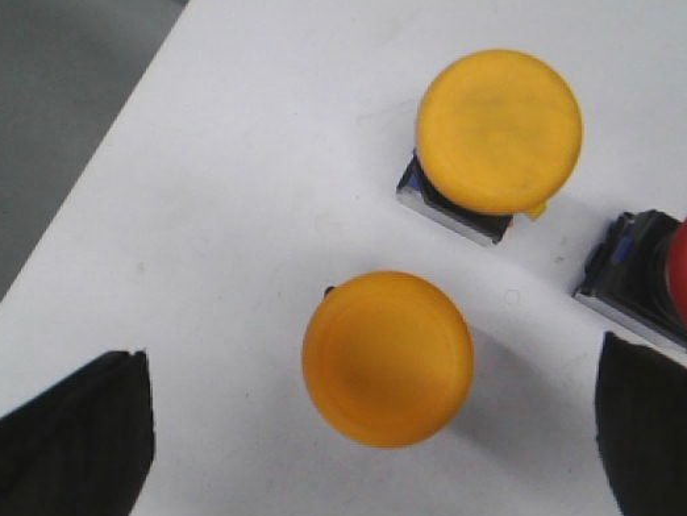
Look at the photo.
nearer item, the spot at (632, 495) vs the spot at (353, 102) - the spot at (632, 495)
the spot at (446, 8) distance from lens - 23 cm
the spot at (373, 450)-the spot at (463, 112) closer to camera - the spot at (463, 112)
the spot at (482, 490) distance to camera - 21 cm
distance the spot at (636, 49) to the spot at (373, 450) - 16 cm
